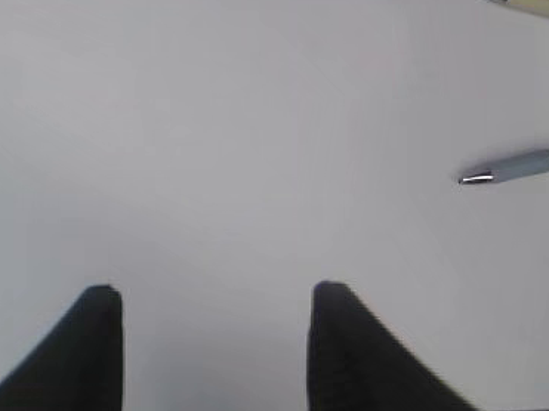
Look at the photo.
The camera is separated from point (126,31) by 37 cm.
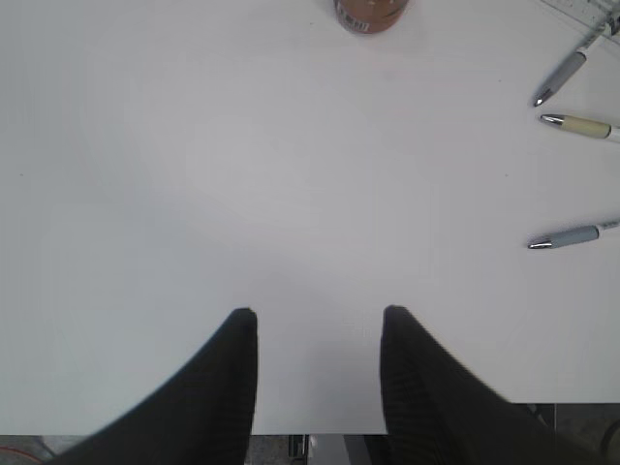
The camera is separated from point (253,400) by 11 cm.
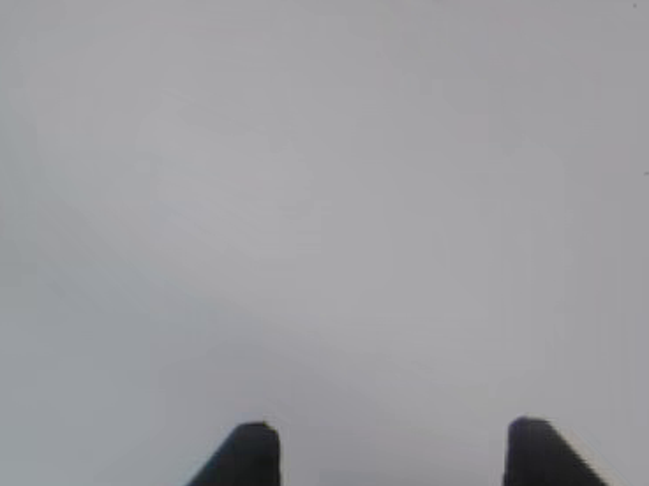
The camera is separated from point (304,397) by 38 cm.
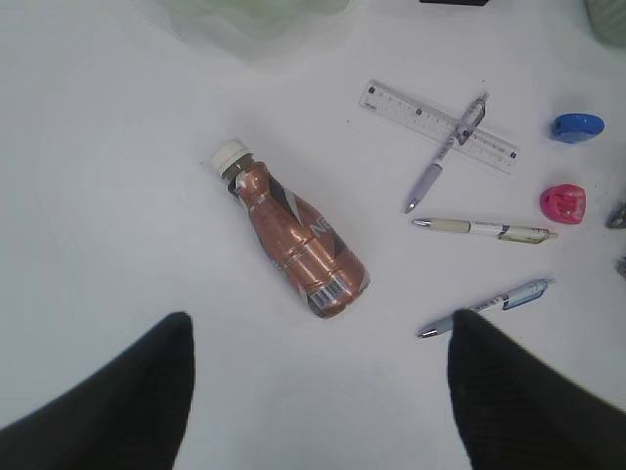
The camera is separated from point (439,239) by 46 cm.
